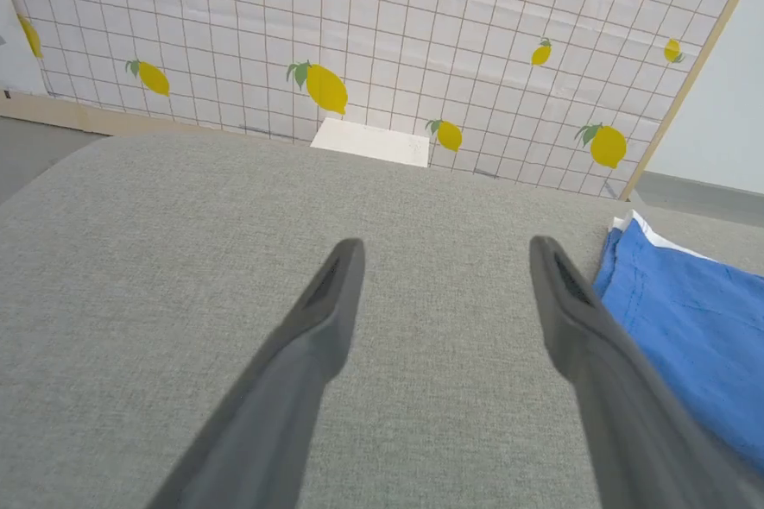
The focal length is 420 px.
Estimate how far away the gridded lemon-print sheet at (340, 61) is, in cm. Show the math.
True size ≈ 125.4 cm
Edge pixels: (41, 61), (699, 61)
Size in pixels = 699 - 41 = 658 px
Distance = focal length * true size / size in pixels = 420 * 125.4 / 658 = 80.0 cm
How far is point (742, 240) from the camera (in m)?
0.380
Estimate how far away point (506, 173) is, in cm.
91.0
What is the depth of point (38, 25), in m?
0.741
